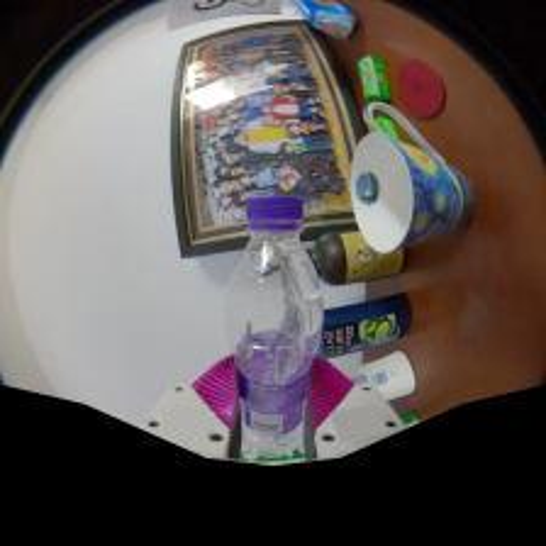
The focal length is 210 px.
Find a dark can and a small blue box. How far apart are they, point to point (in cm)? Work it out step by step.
Dark can: pixel (366, 254), depth ≈ 24.4 cm
Small blue box: pixel (371, 320), depth ≈ 25.5 cm
Offset in the image plane ≈ 8.6 cm
Depth offset = 25.5 − 24.4 = 1.1 cm
Straight-line distance = √(offset in the image plane² + depth offset²) = √(8.6² + 1.1²) = 8.7 cm
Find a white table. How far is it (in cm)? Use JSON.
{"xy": [98, 293], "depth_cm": 41.7}
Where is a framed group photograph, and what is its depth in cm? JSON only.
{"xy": [264, 127], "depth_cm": 30.0}
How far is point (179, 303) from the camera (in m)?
0.425
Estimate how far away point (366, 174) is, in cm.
17.1
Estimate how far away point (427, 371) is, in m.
0.208
